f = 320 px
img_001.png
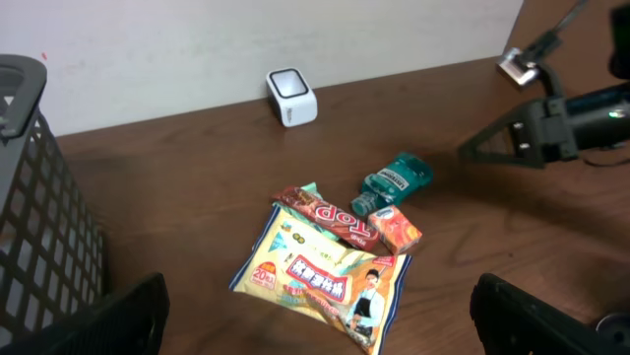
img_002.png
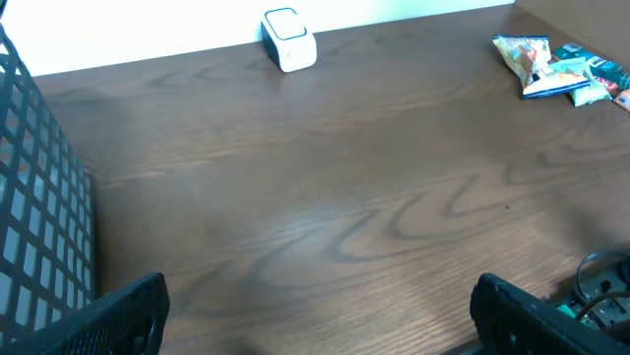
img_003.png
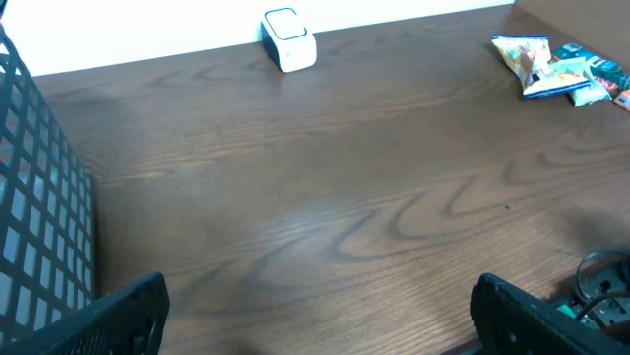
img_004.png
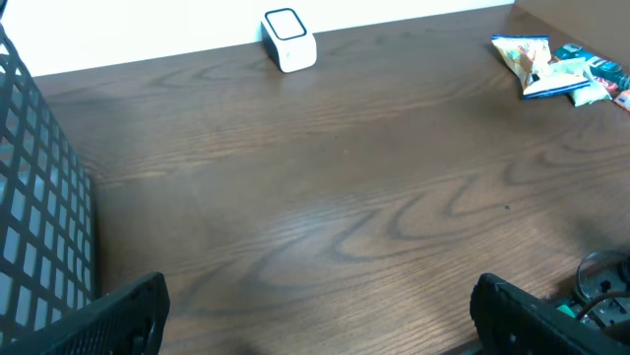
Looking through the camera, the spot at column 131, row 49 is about 0.666m away.
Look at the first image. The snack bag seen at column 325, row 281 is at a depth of 0.430m.
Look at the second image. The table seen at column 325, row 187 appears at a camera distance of 0.500m.
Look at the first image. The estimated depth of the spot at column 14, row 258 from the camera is 0.223m.
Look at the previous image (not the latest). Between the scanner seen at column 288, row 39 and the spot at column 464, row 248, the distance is 0.505m.
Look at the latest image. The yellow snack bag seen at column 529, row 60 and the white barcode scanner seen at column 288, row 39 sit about 0.519m from each other.
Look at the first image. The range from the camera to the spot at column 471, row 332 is 0.418m.
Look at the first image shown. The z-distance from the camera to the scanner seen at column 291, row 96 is 0.708m.
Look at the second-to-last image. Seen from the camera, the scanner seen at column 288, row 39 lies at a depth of 0.648m.
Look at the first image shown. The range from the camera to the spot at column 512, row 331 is 0.077m.
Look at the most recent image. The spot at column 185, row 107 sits 0.596m from the camera.
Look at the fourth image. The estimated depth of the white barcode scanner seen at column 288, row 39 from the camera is 0.648m.
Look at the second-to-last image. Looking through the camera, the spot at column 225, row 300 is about 0.385m away.
